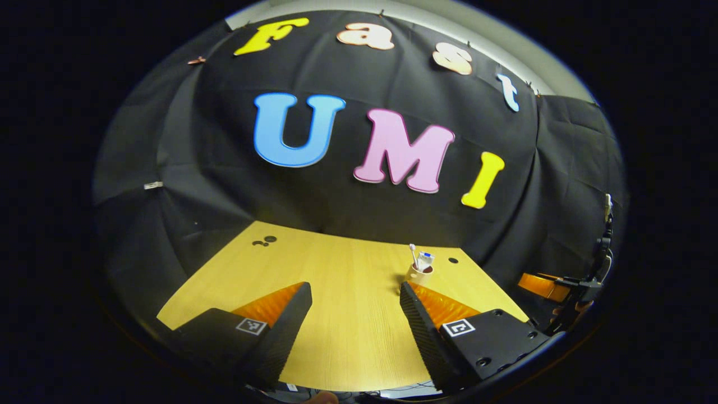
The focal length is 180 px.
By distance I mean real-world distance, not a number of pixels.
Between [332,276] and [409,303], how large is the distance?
0.491 metres

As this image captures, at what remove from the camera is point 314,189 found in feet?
2.207

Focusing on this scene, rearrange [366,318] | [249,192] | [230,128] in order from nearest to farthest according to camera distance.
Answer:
[366,318]
[230,128]
[249,192]

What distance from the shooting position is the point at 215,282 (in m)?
0.363

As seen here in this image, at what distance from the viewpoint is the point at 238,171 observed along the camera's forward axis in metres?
0.607

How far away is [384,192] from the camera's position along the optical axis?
0.682 meters

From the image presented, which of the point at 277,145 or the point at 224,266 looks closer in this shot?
the point at 224,266

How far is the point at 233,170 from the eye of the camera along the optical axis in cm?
59.8

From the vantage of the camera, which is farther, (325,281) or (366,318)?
(325,281)

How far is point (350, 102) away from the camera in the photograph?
20.55 inches

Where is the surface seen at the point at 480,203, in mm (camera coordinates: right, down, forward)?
(581, -12, 713)

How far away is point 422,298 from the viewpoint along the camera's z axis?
0.384ft

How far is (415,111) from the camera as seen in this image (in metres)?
0.538

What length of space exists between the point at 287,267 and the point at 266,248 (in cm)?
14.3

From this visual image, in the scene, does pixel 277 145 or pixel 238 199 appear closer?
pixel 277 145

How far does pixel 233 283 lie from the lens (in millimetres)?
394

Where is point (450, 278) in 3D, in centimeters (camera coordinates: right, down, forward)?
(37.9, 34.0, 61.7)

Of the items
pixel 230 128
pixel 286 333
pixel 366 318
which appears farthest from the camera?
pixel 230 128

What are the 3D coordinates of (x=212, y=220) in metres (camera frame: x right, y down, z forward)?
(-0.679, 0.074, 0.629)

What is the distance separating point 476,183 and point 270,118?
0.882m

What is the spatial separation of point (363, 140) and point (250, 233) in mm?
645

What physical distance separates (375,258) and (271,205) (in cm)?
51.4

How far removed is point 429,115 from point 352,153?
0.330m
